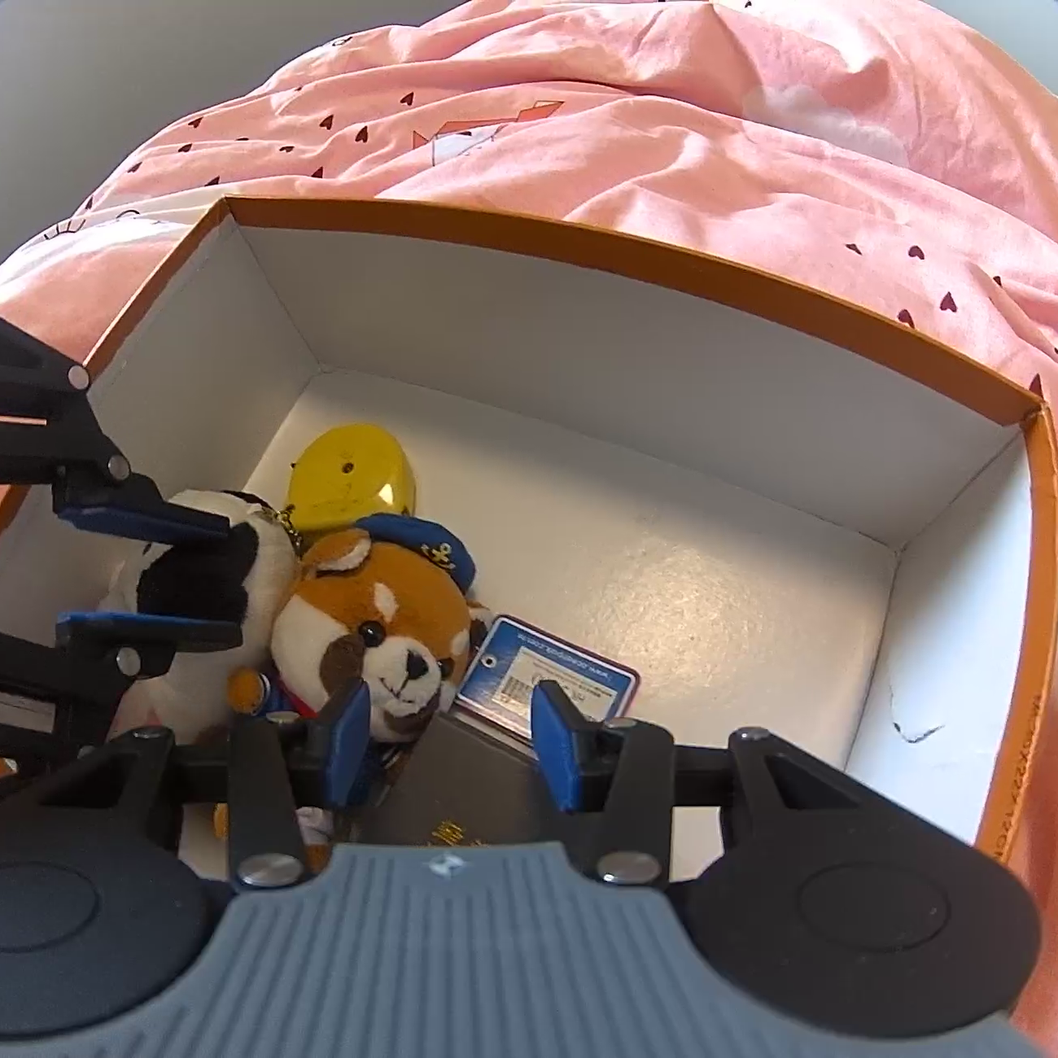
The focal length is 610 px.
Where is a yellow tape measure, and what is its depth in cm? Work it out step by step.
Location: (347, 481)
Endpoints: (285, 497), (408, 460)
Apparent size = sqrt((408 - 285)^2 + (497 - 460)^2) = 128 px
Physical size ≈ 5.3 cm
Distance = focal length * physical size / apparent size = 610 * 5.3 / 128 = 25.3 cm
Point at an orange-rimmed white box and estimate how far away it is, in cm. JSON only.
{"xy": [624, 269], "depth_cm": 15.8}
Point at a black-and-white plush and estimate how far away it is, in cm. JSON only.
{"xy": [201, 570], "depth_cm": 16.8}
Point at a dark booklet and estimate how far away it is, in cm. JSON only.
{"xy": [461, 805], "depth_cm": 17.9}
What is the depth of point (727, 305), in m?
0.150
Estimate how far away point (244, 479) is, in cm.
27.2
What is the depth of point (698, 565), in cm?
21.9
